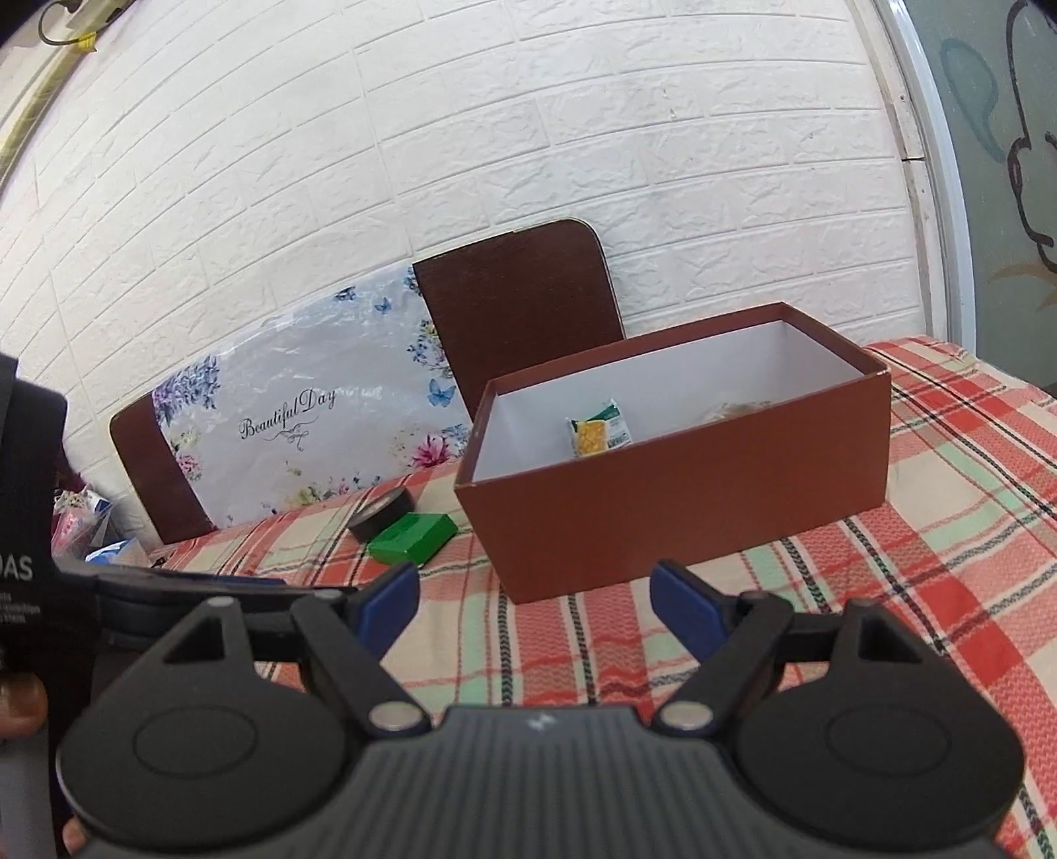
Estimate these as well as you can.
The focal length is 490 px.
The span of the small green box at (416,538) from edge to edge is seven centimetres.
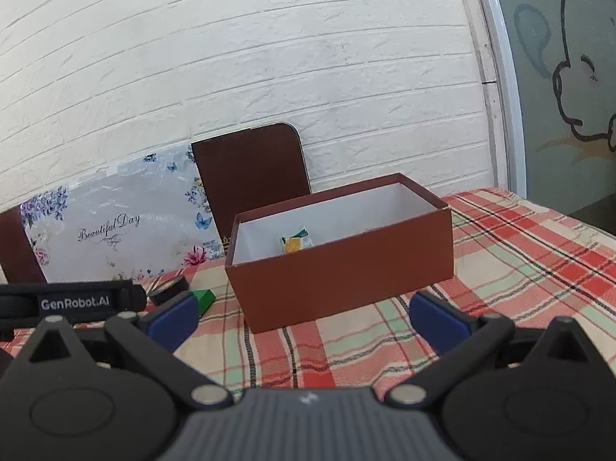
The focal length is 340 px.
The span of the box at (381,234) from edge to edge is twenty-six centimetres.
